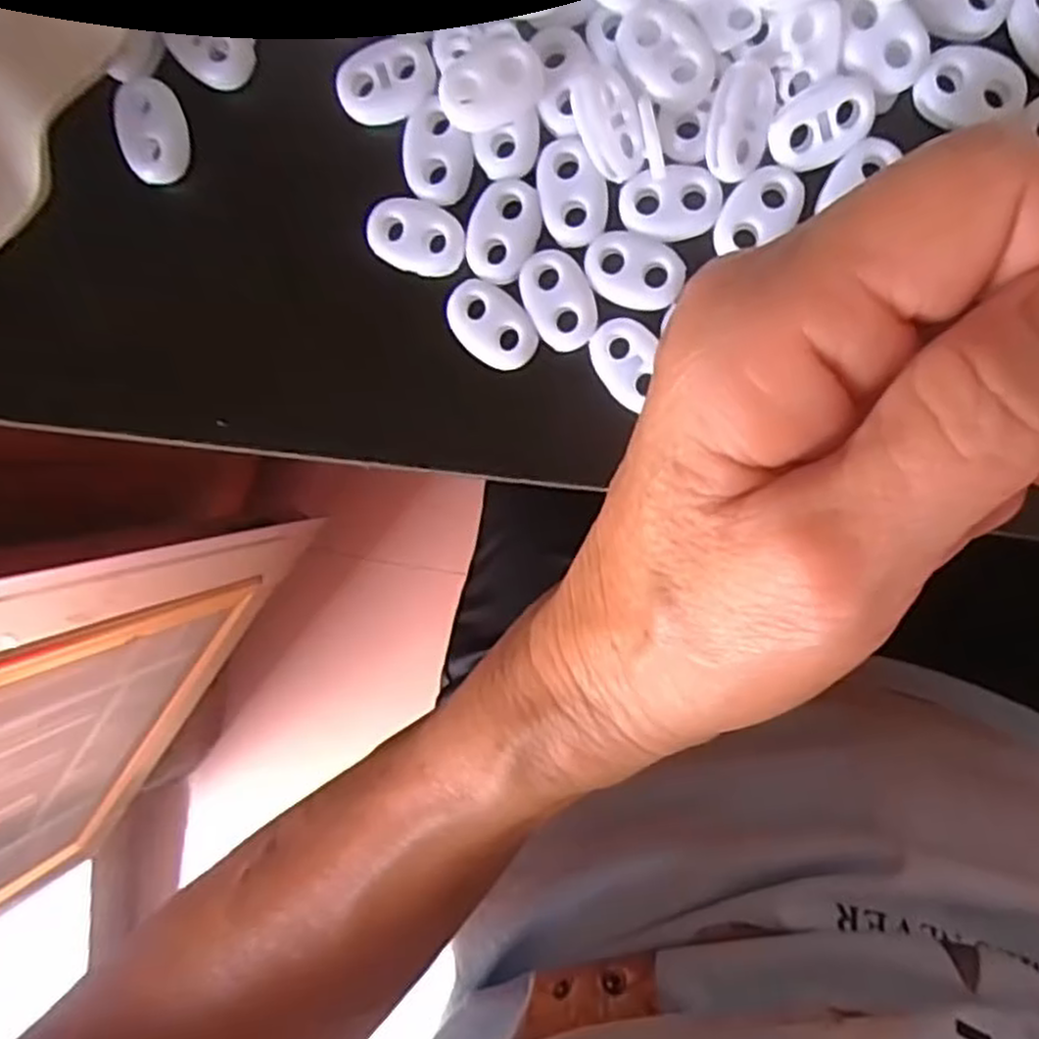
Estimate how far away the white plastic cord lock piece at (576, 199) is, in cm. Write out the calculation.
Endpoints: (560, 138), (583, 247)
True size ≈ 2.5 cm
Size in the image = √((583 - 560)² + (247 - 138)²) = 111 px
Focal length ≈ 790 px
Distance from the camera = focal length · true size / size in the image = 790 · 2.5 / 111 = 17.8 cm
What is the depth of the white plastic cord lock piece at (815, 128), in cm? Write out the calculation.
Endpoints: (776, 162), (868, 83)
True size ≈ 2.6 cm
Size in the image = √((868 - 776)² + (162 - 83)²) = 121 px
Distance from the camera = focal length · true size / size in the image = 790 · 2.6 / 121 = 17.0 cm
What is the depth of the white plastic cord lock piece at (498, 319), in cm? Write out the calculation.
Endpoints: (454, 289), (527, 362)
True size ≈ 2.4 cm
Size in the image = √((527 - 454)² + (362 - 289)²) = 103 px
Distance from the camera = focal length · true size / size in the image = 790 · 2.4 / 103 = 18.4 cm
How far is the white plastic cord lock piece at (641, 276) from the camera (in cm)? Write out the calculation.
Endpoints: (584, 268), (685, 269)
True size ≈ 2.3 cm
Size in the image = √((685 - 584)² + (269 - 268)²) = 101 px
Distance from the camera = focal length · true size / size in the image = 790 · 2.3 / 101 = 18.0 cm
